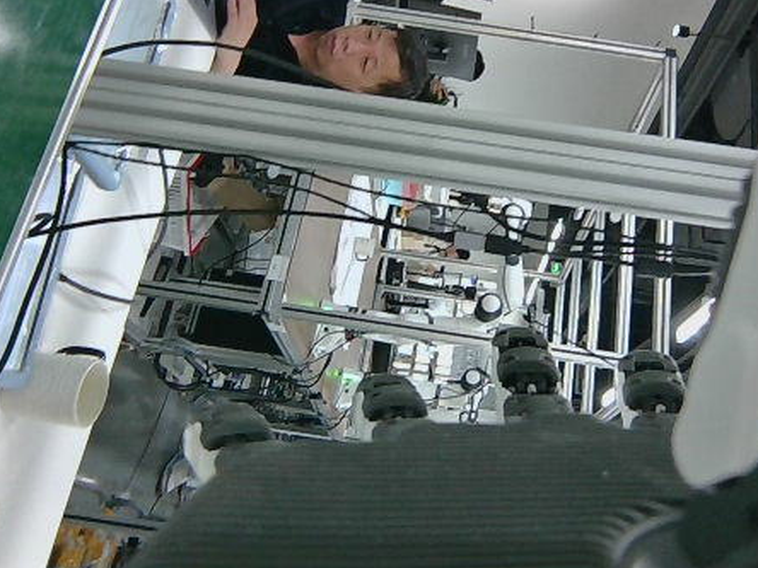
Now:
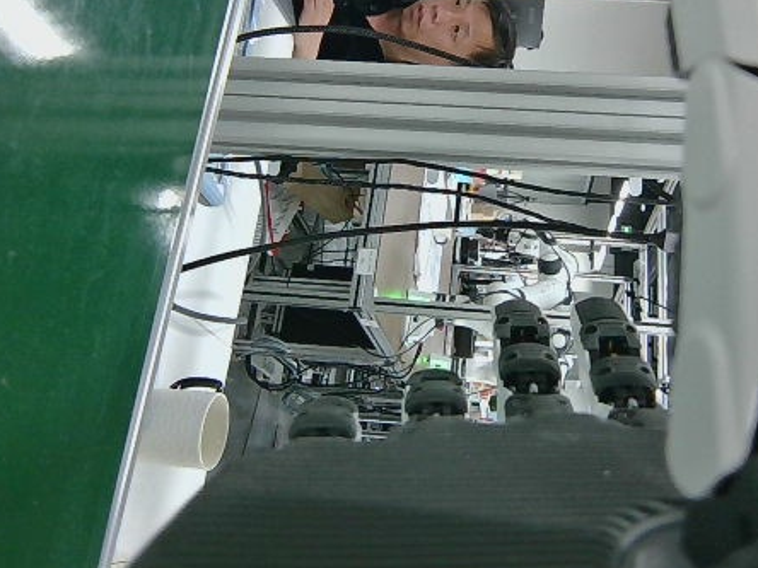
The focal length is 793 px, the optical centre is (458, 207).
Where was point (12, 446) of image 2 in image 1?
out of view
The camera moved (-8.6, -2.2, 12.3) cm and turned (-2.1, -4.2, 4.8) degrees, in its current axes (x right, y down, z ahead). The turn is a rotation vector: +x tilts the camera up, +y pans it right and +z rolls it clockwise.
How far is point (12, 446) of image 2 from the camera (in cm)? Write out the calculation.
Same point in image 1: out of view, so can't triangulate
Estimated depth ~ 22.6 cm
